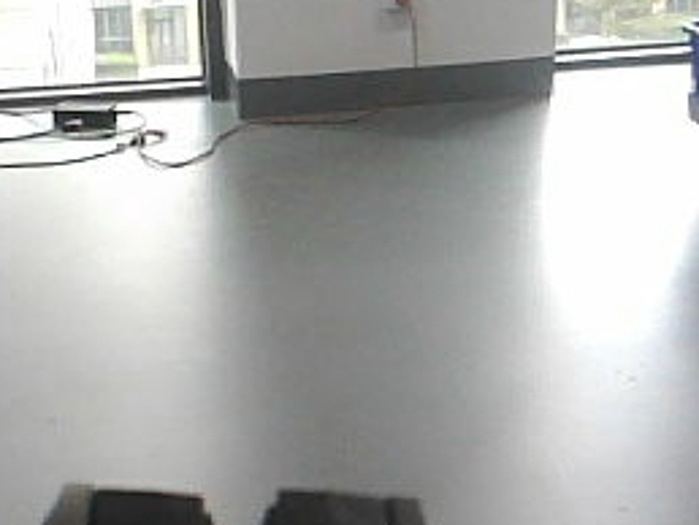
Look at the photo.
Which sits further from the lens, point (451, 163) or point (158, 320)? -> Point (451, 163).
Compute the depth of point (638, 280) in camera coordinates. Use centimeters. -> Approximately 270 cm.
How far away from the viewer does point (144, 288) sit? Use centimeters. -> Approximately 269 cm.
